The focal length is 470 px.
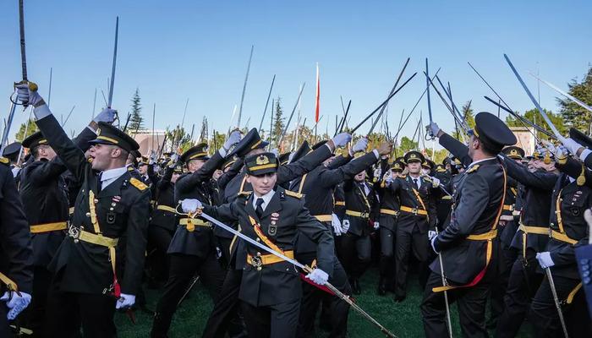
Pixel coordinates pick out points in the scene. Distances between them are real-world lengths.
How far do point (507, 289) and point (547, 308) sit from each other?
0.98 metres

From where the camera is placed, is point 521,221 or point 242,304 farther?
point 521,221

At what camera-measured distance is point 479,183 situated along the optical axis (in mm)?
4492

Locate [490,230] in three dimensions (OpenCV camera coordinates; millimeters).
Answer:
(1926, 609, 4637)

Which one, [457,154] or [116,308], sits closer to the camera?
[116,308]

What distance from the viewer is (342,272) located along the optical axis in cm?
540

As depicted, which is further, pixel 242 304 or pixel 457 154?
pixel 457 154

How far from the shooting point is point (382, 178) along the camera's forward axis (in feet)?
30.0

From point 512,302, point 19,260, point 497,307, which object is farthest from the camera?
point 497,307

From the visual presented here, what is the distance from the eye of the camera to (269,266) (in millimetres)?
4168

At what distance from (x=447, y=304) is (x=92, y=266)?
10.8ft

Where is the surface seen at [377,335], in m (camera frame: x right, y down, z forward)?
(1.08, 2.19, 6.16)

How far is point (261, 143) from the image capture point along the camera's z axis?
6.07 meters

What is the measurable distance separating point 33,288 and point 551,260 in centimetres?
523

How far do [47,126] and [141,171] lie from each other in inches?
257

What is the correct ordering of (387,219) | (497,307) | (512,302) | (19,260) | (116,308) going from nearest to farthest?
1. (19,260)
2. (116,308)
3. (512,302)
4. (497,307)
5. (387,219)

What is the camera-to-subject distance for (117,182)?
424cm

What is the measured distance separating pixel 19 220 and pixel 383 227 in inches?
276

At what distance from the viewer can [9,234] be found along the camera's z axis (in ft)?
9.59

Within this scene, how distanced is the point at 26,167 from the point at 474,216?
4678mm

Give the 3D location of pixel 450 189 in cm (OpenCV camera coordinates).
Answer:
(321, 43, 971)

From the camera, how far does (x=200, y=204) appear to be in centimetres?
457

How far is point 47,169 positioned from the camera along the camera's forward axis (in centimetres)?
474
